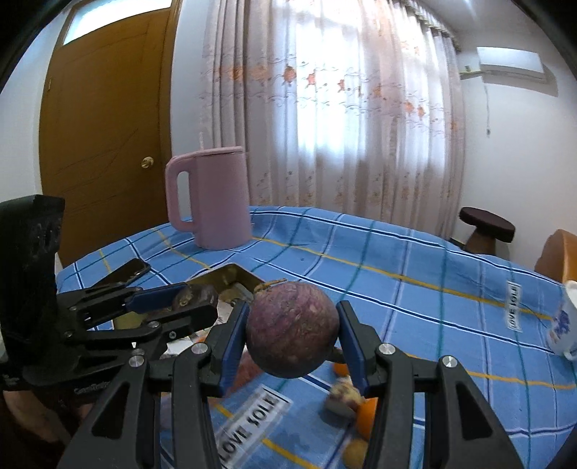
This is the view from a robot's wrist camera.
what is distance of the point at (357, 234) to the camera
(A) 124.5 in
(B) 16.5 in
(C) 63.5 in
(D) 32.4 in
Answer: (B)
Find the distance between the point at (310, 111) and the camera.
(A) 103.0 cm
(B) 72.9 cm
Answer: (A)
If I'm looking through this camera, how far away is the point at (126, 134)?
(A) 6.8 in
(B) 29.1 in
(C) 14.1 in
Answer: (B)
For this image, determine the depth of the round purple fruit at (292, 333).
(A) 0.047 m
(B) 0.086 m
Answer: (B)
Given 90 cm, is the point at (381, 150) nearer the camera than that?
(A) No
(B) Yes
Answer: (A)
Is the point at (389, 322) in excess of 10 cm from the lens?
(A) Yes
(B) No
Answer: (A)
